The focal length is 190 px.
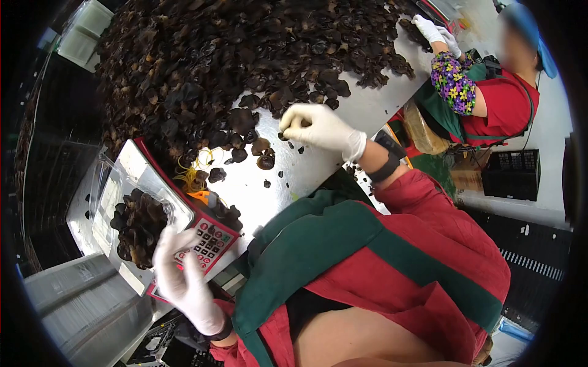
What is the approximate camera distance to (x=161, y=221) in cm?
25.0

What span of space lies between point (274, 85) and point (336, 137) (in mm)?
197

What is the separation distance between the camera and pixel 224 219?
38.5 centimetres

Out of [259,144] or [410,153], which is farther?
[410,153]

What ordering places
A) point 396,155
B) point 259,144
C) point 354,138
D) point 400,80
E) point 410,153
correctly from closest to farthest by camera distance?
point 354,138
point 396,155
point 259,144
point 400,80
point 410,153

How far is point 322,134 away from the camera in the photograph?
28.5cm

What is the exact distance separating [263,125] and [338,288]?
34.0cm

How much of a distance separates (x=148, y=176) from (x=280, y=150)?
27.2 centimetres

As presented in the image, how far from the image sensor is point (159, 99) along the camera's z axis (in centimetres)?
31.2

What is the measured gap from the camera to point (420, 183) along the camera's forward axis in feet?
0.913

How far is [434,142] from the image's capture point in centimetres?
66.9

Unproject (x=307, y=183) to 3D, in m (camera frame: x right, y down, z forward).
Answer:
(0.036, 0.008, 0.407)

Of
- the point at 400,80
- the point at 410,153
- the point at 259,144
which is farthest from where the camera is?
the point at 410,153

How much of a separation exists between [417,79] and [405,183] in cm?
40.4

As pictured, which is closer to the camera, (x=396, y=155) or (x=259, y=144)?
(x=396, y=155)

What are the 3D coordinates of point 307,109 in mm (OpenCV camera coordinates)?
(26, -115, 291)

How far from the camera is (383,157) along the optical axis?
289mm

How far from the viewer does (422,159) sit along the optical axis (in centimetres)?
142.8

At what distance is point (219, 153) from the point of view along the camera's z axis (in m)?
0.385

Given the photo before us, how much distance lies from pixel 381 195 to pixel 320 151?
16.0cm

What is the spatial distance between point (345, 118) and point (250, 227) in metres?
0.329

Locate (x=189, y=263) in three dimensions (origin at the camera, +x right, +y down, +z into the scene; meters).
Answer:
(-0.116, 0.095, 0.177)
